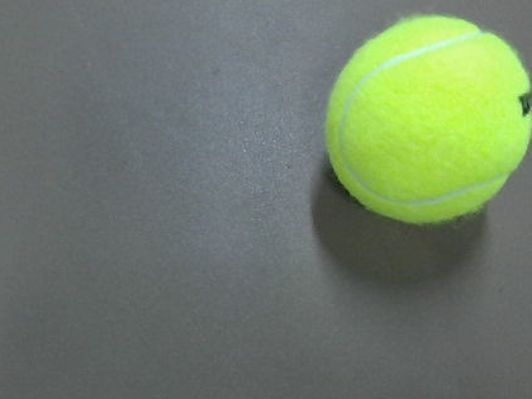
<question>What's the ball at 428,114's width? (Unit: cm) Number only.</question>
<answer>6.5</answer>
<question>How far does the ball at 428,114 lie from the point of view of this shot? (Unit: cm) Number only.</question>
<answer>17.6</answer>
